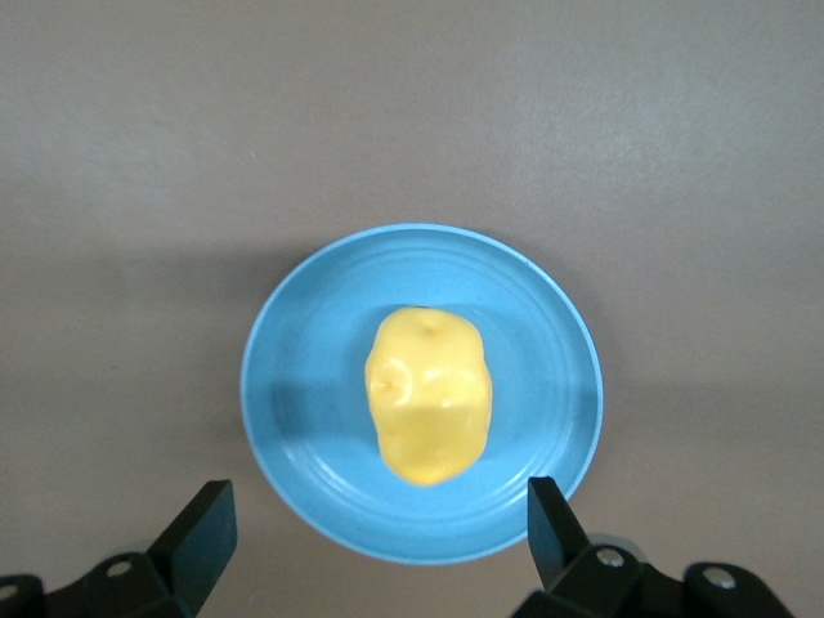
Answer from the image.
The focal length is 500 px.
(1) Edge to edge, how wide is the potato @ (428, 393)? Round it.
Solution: 6 centimetres
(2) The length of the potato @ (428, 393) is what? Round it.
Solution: 9 centimetres
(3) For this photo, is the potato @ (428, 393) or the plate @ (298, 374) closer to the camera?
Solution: The potato
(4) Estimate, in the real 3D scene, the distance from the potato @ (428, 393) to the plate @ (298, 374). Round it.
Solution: 9 centimetres
